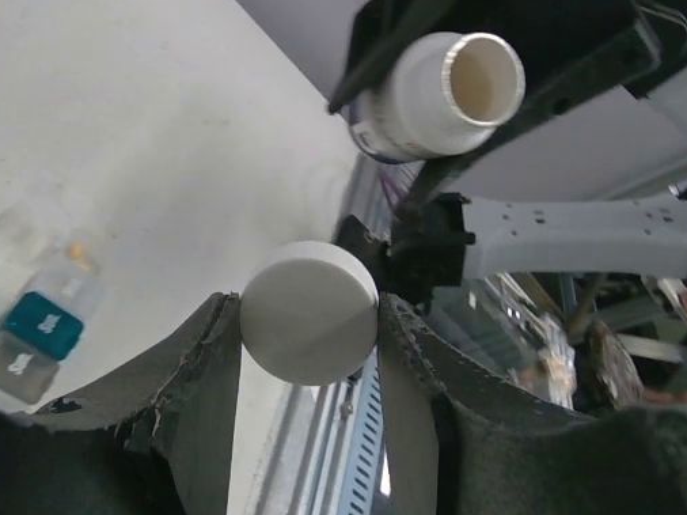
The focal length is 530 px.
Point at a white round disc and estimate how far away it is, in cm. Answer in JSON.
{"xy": [311, 302], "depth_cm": 14.0}
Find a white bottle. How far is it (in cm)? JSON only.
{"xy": [450, 122], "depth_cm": 20.0}
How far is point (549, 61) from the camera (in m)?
0.246
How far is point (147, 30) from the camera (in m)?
0.512
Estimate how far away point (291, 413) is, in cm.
44.7
